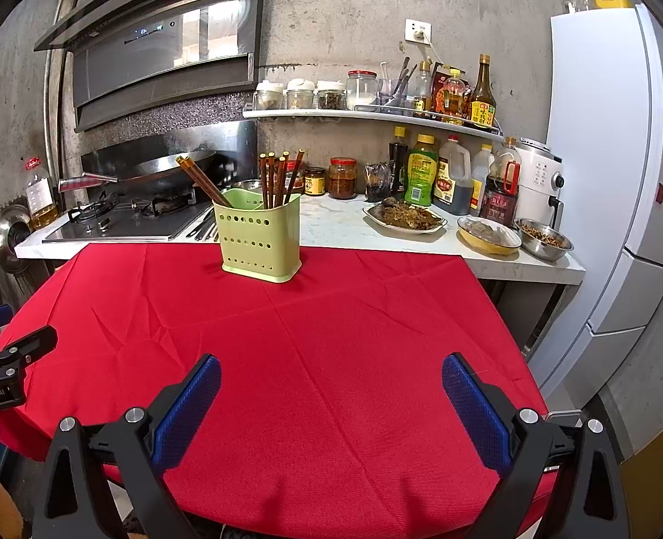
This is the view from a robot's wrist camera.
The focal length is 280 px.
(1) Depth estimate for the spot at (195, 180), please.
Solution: 38.6 centimeters
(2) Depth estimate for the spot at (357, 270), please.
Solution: 51.2 centimeters
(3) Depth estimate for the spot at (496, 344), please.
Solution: 35.4 centimeters
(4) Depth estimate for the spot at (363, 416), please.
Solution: 26.6 centimeters
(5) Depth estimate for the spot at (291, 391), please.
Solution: 29.2 centimeters
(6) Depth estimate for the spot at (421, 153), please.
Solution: 81.6 centimeters
